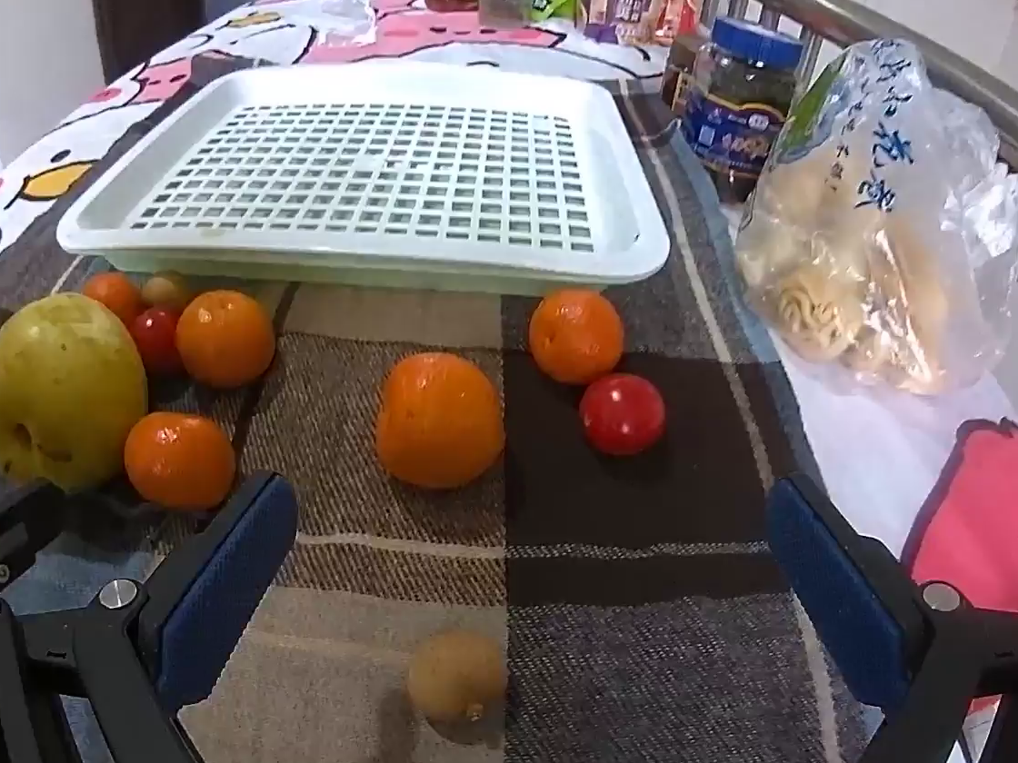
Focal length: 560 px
The blue-lidded jar near [741, 91] or the red tomato near [624, 414]: which one is farther away from the camera?
(1) the red tomato
(2) the blue-lidded jar
=> (2)
What's the red tomato near [624, 414]'s width?
(1) 30 mm
(2) 42 mm
=> (1)
Give me the depth of the white tray near [433, 176].
(1) 225 mm
(2) 324 mm
=> (2)
What is the true 3D distance from the red tomato near [624, 414] to the small round brown kiwi-like fruit near [458, 673]?
(1) 157 mm
(2) 104 mm
=> (2)
